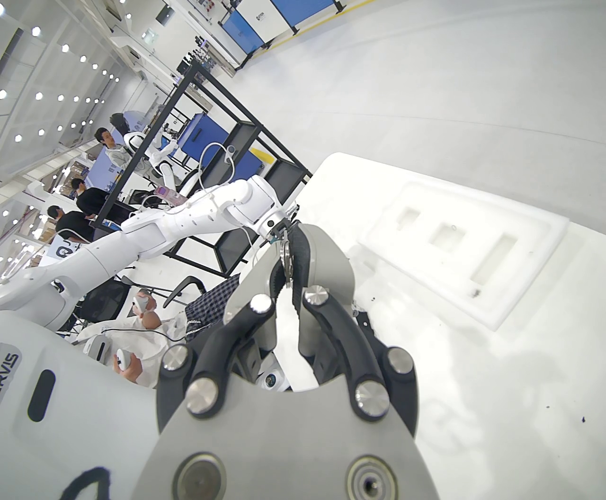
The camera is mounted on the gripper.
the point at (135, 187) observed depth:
3.44 m.
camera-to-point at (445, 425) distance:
0.33 m.
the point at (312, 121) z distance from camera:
2.32 m.
